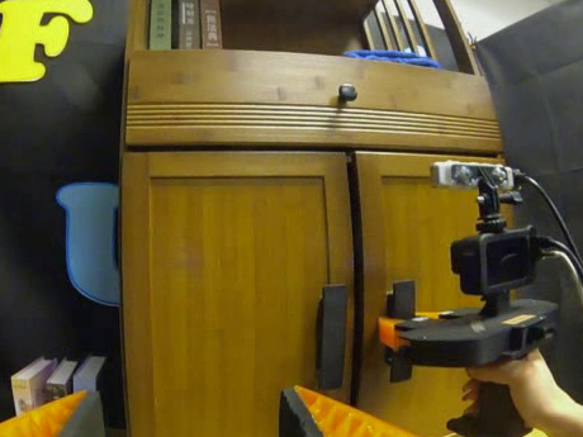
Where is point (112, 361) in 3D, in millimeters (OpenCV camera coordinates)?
(-320, 314, 665)

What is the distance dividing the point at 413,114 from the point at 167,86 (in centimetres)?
35.4

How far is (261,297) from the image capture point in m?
0.48

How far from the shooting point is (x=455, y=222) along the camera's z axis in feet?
1.89

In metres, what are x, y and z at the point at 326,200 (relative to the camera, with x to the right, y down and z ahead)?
(0.045, -0.025, 0.517)

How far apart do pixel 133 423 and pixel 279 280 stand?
27.9 cm

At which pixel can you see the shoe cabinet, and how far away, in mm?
(295, 120), 518 mm

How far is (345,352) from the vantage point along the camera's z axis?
503mm

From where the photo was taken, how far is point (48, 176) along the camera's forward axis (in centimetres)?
81.7

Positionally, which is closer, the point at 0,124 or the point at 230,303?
the point at 230,303

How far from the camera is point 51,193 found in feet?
2.68

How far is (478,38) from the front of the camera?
1623 millimetres

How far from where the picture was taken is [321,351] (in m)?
0.48

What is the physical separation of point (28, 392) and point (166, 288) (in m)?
0.33

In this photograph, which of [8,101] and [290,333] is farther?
[8,101]

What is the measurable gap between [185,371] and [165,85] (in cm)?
41.3

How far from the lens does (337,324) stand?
1.588 feet
